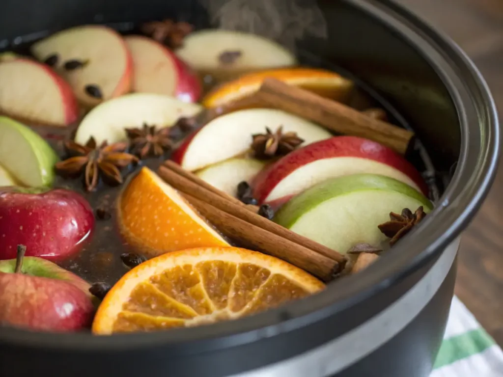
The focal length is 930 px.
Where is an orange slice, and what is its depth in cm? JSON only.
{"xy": [199, 289], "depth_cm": 30.3}
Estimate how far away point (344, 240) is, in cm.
33.0
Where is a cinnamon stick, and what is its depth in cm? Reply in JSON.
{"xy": [245, 214], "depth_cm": 34.1}
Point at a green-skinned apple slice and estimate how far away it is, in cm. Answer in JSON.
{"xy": [349, 210], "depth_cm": 33.2}
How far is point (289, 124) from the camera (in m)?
0.40
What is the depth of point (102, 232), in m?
0.35
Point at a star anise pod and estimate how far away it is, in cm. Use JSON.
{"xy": [95, 162], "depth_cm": 37.4}
